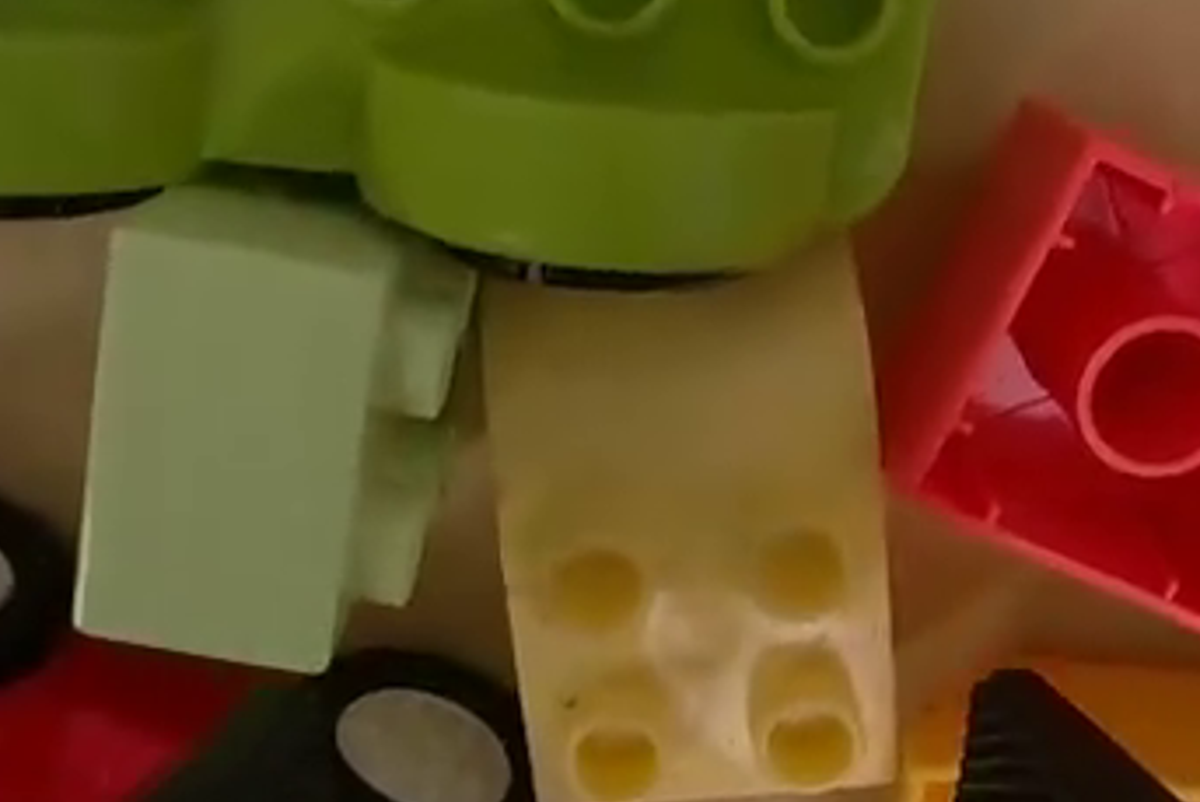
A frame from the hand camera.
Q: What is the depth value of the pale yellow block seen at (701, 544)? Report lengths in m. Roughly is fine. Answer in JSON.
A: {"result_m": 0.12}
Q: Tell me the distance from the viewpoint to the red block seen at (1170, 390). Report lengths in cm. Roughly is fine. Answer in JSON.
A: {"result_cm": 12}
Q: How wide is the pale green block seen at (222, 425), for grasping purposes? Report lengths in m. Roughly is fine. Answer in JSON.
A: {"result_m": 0.03}
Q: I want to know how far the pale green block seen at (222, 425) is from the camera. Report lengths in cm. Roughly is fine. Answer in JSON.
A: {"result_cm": 11}
